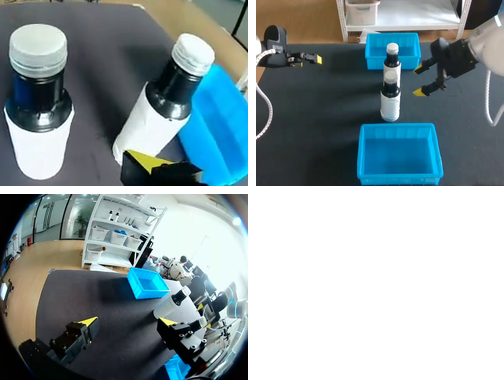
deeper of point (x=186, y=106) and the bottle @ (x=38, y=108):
point (x=186, y=106)
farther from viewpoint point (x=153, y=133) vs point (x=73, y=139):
point (x=73, y=139)
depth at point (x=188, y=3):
358.9 centimeters
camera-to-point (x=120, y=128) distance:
33.8 centimeters
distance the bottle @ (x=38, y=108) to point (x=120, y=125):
21.0 centimeters
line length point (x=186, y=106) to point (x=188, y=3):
399.5 centimeters
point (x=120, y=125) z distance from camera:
34.1 centimeters
